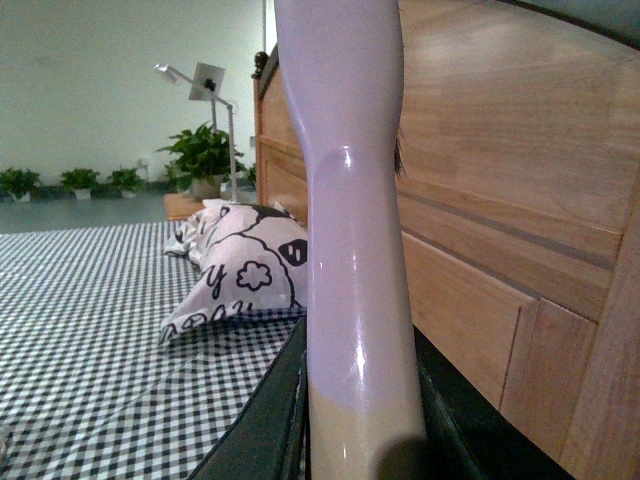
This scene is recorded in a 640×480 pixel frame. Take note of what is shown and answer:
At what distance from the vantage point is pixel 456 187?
55.0cm

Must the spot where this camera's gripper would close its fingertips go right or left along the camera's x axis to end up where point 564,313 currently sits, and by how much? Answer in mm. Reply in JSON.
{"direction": "right", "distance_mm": 246}

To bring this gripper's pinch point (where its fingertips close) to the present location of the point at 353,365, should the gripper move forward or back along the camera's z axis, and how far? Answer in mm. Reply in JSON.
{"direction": "back", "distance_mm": 24}

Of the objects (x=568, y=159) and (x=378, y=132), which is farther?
(x=568, y=159)

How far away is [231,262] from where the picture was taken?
0.79 m

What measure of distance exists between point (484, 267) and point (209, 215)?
717mm

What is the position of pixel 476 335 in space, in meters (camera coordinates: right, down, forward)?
(0.211, 0.123, 0.535)

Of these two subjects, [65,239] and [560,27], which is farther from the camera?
[65,239]

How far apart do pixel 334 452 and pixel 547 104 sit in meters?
0.46

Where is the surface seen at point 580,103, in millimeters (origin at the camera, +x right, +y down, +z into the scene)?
(253, -137, 383)

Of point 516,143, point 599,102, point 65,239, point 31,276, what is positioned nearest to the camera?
point 599,102

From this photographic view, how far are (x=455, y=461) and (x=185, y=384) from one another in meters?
0.66

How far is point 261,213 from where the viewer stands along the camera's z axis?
0.95 meters

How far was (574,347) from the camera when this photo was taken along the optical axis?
1.316ft

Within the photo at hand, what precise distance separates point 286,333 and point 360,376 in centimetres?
75.3

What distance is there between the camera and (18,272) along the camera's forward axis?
105.3cm

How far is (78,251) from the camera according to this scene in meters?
1.21

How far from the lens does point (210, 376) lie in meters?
0.67

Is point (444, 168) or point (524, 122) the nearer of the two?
point (524, 122)

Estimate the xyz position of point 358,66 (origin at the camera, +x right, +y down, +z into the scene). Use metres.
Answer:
(0.010, -0.047, 0.105)

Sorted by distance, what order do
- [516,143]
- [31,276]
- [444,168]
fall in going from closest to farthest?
[516,143], [444,168], [31,276]

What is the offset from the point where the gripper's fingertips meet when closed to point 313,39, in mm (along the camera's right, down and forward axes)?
(-10, -79, 8)

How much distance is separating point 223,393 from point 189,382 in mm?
66

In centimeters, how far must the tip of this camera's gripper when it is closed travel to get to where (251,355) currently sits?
66.9

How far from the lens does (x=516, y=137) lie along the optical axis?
45.6 cm

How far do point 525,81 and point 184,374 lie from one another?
65.2 centimetres

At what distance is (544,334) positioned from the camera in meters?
0.43
